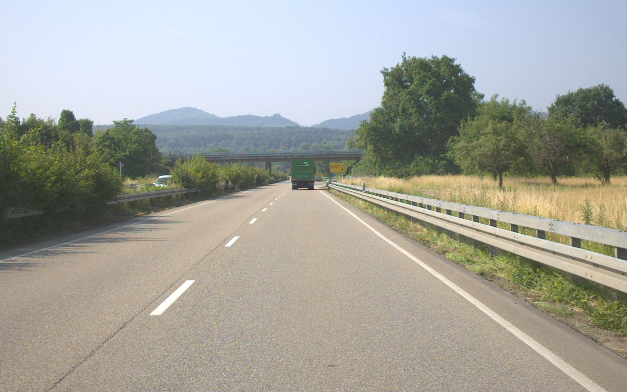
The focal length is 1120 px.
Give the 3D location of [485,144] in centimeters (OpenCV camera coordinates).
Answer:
(1203, -327, 7722)

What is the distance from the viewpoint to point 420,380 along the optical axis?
8.37m

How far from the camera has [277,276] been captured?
1683 cm

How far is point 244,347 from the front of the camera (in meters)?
9.98

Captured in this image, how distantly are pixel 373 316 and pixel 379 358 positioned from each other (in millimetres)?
2750

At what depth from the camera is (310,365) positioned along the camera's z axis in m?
8.97

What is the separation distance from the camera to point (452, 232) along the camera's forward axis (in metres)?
26.5

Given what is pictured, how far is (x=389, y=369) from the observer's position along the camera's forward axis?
29.2 feet

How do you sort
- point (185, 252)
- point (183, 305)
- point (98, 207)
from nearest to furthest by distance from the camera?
1. point (183, 305)
2. point (185, 252)
3. point (98, 207)

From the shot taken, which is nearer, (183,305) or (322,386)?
(322,386)

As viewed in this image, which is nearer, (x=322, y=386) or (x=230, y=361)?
(x=322, y=386)

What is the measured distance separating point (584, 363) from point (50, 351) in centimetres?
449

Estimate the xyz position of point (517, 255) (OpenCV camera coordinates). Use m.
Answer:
(3.26, 1.00, 17.70)

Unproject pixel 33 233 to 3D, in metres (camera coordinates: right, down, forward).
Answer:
(-6.97, 1.02, 28.09)

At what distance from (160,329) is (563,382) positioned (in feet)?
14.1

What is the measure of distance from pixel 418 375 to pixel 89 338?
3.32m

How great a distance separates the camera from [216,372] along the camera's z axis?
28.1 ft

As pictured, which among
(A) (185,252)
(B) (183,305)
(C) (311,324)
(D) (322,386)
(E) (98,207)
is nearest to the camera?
(D) (322,386)

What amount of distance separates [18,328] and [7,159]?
1560 cm

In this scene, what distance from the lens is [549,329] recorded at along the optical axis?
11.1 metres

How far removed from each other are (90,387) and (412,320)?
4682 mm

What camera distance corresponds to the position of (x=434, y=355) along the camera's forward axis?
963cm

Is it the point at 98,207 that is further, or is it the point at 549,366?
the point at 98,207
